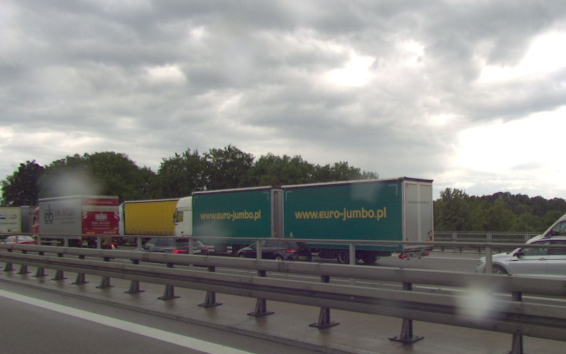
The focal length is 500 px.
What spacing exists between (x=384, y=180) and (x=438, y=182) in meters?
2.92

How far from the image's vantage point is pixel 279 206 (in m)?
27.5

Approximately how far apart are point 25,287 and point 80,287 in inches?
64.6

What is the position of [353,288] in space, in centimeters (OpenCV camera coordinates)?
(141, 214, 964)

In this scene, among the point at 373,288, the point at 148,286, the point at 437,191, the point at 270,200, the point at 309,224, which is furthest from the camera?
the point at 270,200

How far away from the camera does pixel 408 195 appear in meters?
21.0

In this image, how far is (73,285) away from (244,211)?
17393 millimetres

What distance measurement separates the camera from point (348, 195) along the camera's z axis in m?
23.5

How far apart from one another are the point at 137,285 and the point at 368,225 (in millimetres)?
13384

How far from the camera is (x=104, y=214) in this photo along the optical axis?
120 feet

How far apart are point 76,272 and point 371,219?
1367 cm

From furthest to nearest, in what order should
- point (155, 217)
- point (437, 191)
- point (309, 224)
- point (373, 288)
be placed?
point (155, 217) > point (309, 224) > point (437, 191) > point (373, 288)

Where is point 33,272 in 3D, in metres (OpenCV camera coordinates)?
(-7.25, 2.77, 15.38)

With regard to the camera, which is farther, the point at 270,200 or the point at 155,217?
the point at 155,217

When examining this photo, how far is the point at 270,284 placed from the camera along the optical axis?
1199cm

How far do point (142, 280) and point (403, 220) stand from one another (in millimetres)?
14023

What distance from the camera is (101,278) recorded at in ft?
37.4

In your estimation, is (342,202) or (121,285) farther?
(342,202)

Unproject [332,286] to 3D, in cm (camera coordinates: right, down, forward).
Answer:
(102, 220, 1010)

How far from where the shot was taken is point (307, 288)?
1113 centimetres

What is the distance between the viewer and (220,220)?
3085cm

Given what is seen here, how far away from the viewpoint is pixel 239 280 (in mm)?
12969

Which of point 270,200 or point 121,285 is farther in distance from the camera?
point 270,200
